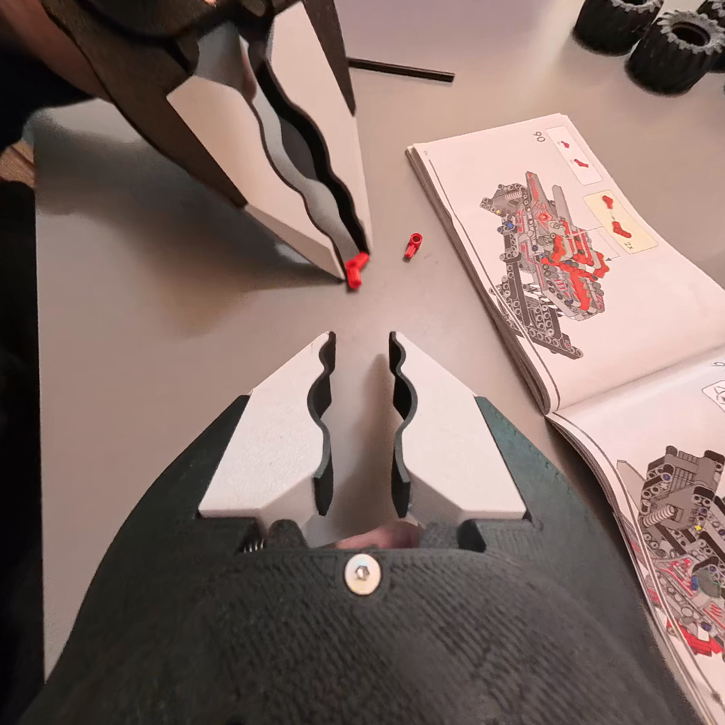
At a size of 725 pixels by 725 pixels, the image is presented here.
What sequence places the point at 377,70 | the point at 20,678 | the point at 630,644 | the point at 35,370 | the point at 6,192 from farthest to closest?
the point at 377,70 > the point at 6,192 > the point at 35,370 > the point at 20,678 > the point at 630,644

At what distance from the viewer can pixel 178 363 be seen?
16.3cm

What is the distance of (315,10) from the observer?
120 millimetres

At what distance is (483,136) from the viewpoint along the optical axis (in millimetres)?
219

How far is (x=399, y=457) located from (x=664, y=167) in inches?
11.85

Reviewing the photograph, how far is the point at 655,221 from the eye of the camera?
0.667 feet

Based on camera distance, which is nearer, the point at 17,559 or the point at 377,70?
the point at 17,559

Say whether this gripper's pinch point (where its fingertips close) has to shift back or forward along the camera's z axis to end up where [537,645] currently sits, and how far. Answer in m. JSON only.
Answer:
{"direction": "back", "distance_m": 0.110}

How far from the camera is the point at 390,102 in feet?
0.745

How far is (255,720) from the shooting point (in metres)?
0.037

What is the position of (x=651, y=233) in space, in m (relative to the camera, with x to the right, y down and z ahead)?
(0.187, -0.084, 0.197)

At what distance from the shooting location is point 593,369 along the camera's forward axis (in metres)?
0.160

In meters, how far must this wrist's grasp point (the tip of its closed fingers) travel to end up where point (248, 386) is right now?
0.067

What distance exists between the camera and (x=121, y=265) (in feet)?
0.585

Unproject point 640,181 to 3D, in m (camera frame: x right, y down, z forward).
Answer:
(0.195, -0.127, 0.213)

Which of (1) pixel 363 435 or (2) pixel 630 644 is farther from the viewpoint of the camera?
(1) pixel 363 435

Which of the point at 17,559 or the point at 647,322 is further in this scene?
the point at 647,322

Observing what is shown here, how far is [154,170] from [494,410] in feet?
0.818

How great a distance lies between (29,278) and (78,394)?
0.281 ft

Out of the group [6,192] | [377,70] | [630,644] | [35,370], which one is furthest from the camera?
[377,70]

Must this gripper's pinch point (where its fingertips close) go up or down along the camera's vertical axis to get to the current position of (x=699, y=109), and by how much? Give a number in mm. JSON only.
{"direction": "up", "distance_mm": 184}

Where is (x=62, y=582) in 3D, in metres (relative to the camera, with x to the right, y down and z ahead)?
(-0.130, 0.096, 0.132)

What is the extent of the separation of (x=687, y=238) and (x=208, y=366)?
1.020 feet

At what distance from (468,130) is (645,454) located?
0.765 feet

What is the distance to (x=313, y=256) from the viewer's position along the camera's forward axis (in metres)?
0.161

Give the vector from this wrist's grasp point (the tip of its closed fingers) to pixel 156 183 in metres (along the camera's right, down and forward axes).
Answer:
(-0.133, -0.101, 0.044)

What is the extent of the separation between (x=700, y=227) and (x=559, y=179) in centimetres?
9.8
